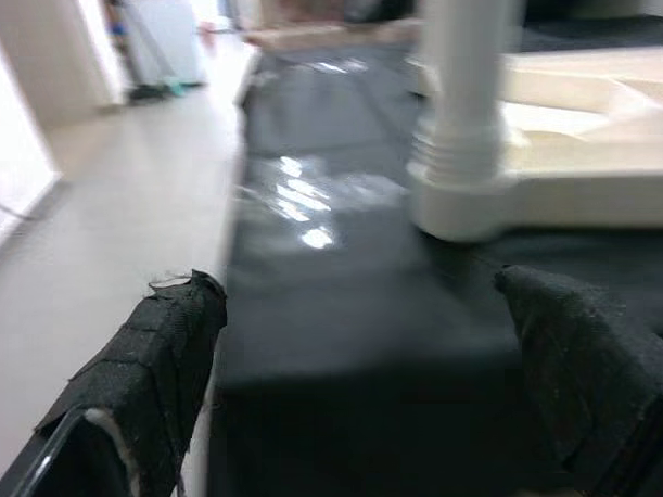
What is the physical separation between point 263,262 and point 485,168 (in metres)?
0.129

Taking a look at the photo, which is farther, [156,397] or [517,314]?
[517,314]

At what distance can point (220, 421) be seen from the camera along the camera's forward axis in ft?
0.558

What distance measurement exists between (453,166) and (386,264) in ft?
0.204

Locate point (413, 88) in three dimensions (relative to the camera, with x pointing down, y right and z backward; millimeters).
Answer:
(-195, 101, -535)

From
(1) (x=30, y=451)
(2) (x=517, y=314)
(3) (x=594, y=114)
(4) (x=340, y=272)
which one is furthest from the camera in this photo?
(3) (x=594, y=114)

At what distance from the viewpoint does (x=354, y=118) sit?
0.453 meters

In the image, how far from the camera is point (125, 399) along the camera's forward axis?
0.061m

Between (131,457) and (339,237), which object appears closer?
(131,457)

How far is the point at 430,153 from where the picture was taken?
24.1cm

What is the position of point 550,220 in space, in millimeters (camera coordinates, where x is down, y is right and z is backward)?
(-16, 125, -249)

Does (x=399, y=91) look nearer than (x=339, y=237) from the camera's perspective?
No

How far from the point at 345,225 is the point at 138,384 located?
21.5 cm

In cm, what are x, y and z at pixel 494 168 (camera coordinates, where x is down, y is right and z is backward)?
(-4.1, 8.5, -22.8)

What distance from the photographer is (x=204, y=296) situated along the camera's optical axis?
9.2 centimetres

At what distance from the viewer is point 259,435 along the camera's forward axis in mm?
169

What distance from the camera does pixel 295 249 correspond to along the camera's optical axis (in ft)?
0.833

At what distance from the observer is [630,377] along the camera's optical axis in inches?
2.42

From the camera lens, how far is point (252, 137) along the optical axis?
431mm

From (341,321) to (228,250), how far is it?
0.317 ft

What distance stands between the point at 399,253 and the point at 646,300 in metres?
0.115

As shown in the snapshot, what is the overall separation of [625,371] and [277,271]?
0.616ft

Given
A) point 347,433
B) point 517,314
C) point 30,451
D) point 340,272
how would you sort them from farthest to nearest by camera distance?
point 340,272
point 347,433
point 517,314
point 30,451
